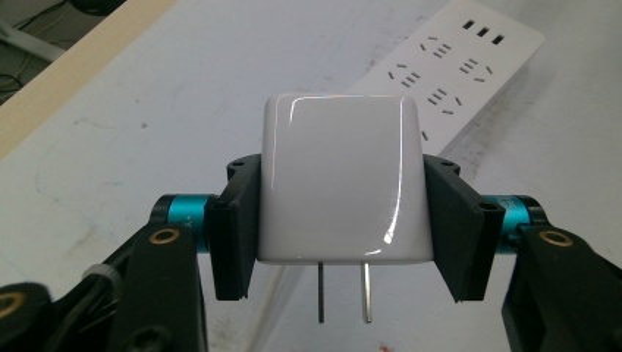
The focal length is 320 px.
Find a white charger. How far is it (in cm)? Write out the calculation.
Pixel: (344, 213)
Edges: (262, 206), (428, 209)
Apparent size = √((428 − 262)² + (209 − 206)²) = 166 px
Actual size ≈ 4.9 cm
Distance = focal length × actual size / apparent size = 320 × 4.9 / 166 = 9.4 cm
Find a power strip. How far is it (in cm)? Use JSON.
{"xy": [452, 65], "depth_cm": 25.8}
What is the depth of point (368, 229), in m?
0.091
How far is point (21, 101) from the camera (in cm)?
33.0
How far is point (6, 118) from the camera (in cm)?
32.0
